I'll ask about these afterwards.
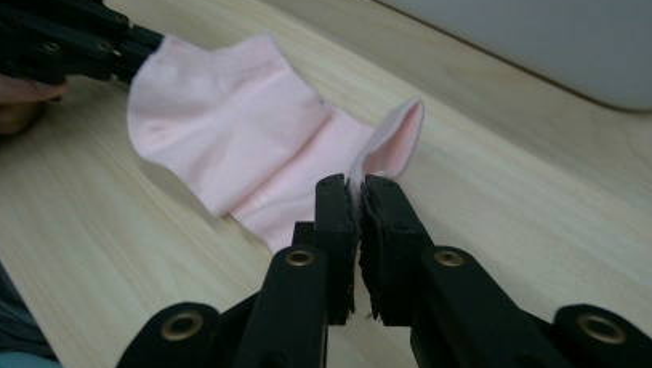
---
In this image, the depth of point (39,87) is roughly 18 cm.
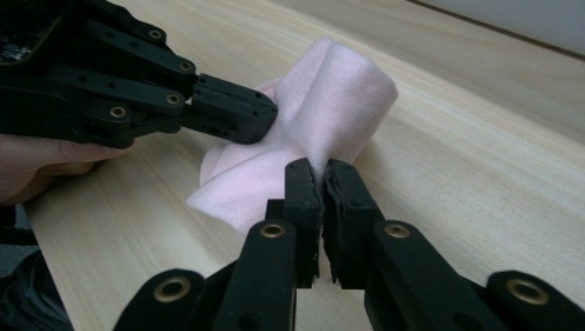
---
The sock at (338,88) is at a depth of 9 cm.
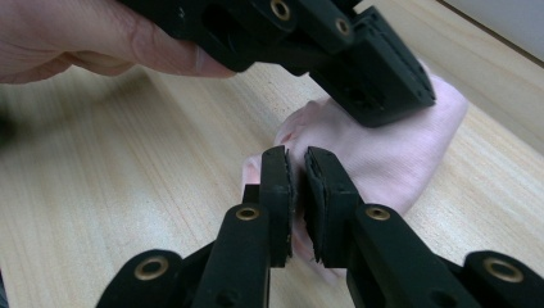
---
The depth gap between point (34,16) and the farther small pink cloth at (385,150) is 3 cm.
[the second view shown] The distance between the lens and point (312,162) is 9 cm.
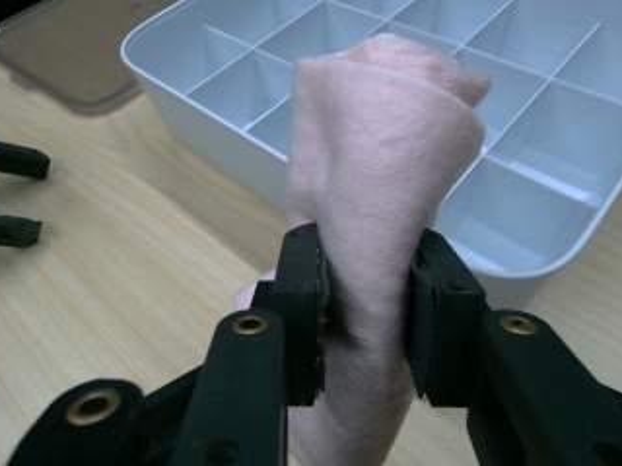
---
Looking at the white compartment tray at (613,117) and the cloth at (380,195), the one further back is the white compartment tray.
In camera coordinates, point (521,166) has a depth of 29 cm.
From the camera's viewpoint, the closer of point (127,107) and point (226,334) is point (226,334).
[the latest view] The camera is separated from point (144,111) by 37 cm.
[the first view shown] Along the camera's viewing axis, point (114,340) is 16 cm out.
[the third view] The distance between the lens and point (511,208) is 11 cm.
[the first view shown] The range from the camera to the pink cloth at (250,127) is 18 cm.
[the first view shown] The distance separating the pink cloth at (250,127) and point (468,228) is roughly 12 cm.
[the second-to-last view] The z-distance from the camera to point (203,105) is 15 cm.
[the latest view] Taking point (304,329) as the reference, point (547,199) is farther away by 14 cm.
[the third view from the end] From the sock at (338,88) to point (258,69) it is 12 cm.
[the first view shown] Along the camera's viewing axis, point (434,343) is 7 cm out.
